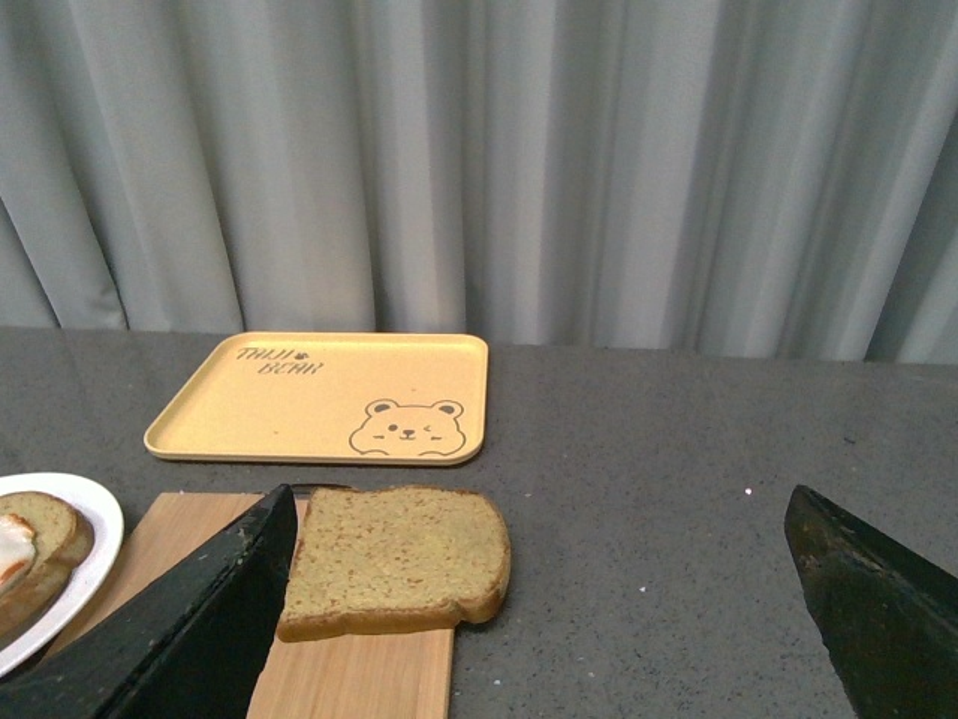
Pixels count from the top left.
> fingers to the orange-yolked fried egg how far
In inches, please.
I estimate 16.1 inches.
